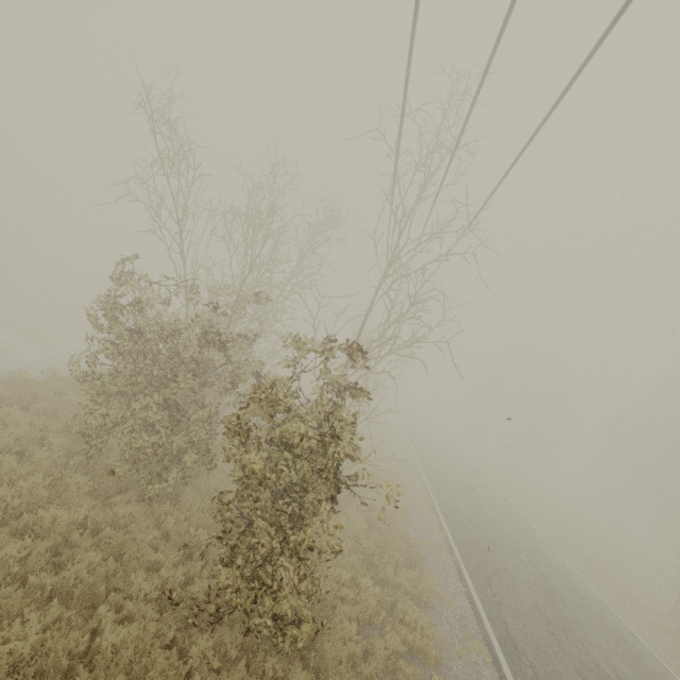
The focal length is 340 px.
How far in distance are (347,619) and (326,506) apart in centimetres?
525

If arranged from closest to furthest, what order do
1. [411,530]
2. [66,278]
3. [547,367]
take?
[411,530], [66,278], [547,367]

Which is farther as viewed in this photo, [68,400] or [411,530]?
[411,530]

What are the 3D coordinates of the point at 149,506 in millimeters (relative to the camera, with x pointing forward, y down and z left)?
(8141, 3981, 4566)

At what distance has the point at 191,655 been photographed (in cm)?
524

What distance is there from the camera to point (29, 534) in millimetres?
6441

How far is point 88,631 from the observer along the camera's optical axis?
5.17 metres

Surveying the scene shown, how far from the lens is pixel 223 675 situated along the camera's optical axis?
5.08 metres

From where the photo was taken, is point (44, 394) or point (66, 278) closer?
point (44, 394)

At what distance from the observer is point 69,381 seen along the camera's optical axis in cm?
1288

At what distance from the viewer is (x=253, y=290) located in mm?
13500

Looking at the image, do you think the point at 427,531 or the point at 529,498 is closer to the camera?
the point at 427,531

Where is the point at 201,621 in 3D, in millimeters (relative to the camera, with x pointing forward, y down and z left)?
(6039, 4992, 2463)

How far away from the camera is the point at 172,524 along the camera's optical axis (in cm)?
801

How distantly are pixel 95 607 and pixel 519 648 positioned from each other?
1000 centimetres

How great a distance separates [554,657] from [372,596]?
18.8 ft

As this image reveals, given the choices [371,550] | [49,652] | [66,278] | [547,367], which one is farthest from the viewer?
[547,367]

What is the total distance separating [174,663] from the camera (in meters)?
5.23

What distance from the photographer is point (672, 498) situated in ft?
78.7
